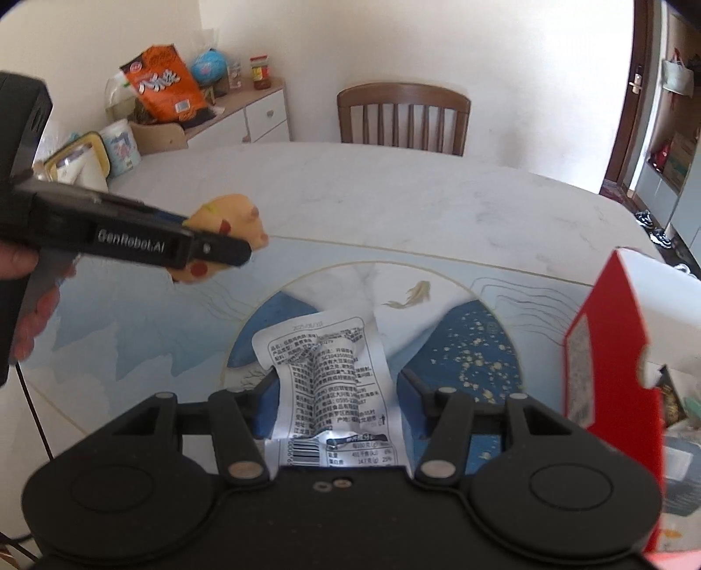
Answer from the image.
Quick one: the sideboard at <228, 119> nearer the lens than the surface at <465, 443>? no
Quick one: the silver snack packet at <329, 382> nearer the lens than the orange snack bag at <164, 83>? yes
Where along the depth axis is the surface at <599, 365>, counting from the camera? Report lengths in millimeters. 171 millimeters
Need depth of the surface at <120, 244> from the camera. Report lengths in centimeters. 11.6 centimeters
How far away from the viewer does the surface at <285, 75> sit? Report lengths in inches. 40.4 inches
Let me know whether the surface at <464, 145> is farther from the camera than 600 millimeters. yes
